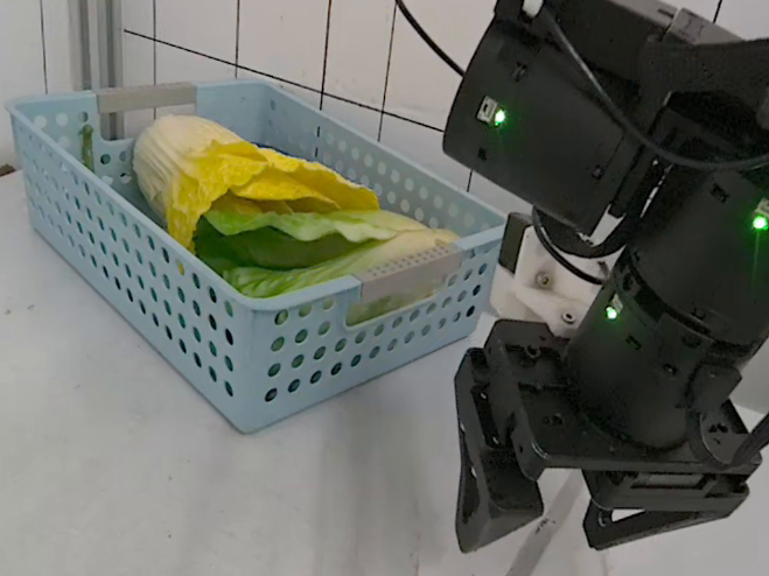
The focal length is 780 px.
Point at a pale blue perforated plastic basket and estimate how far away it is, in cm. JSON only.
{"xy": [264, 355], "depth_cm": 38.4}
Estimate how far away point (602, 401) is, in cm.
26.2
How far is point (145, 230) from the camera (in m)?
0.410
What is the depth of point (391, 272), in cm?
41.2
